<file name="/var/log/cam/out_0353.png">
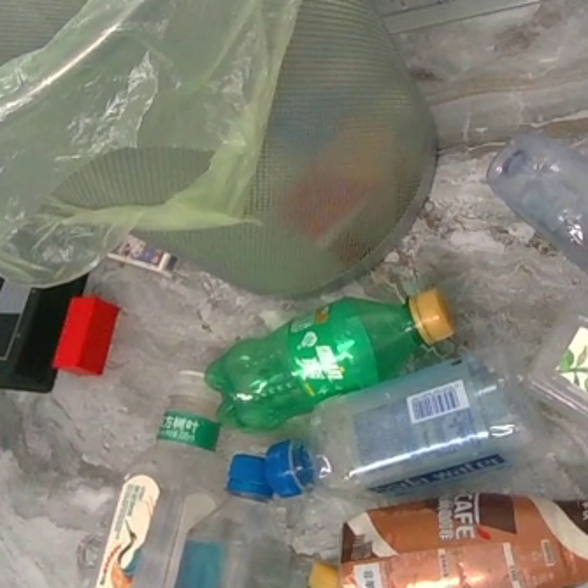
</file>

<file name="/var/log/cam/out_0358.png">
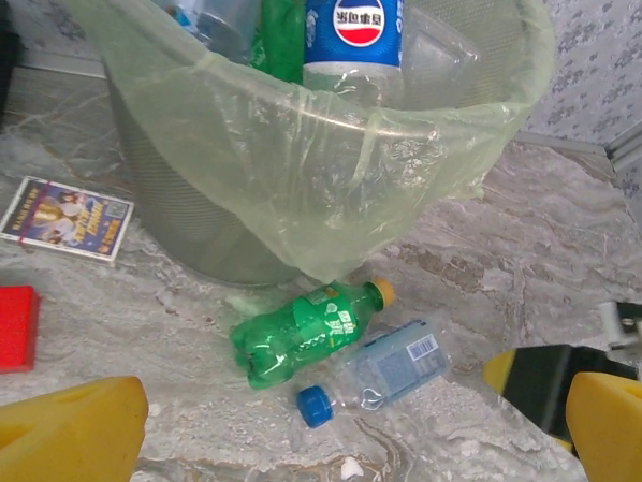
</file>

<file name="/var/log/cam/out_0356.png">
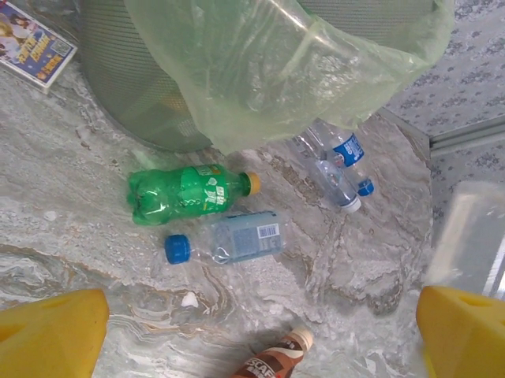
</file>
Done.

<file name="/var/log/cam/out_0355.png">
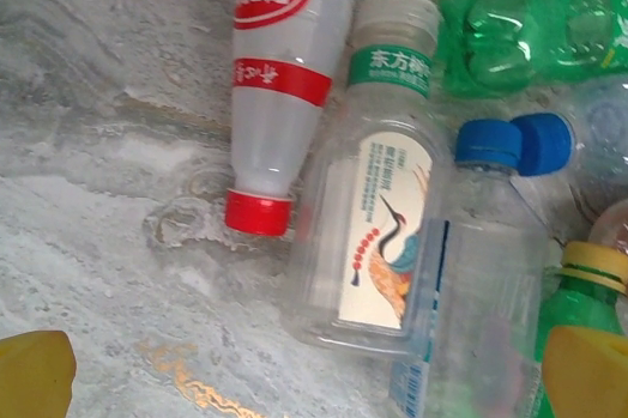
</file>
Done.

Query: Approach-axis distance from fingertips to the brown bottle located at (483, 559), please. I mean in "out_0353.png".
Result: 0.148 metres.
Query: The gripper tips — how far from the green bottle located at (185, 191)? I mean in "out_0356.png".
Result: 0.256 metres.
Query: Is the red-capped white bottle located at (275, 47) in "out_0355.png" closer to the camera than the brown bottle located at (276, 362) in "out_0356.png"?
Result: Yes.
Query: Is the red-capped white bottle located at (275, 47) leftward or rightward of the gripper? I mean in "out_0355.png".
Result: Left.
